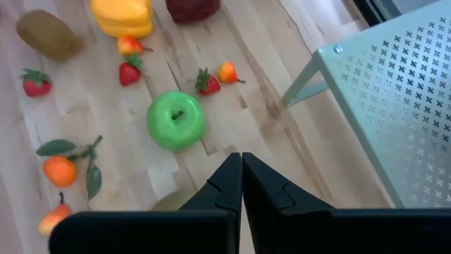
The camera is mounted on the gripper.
[INFO] green apple position in the image: <175, 121>
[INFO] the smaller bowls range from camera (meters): no smaller bowls visible
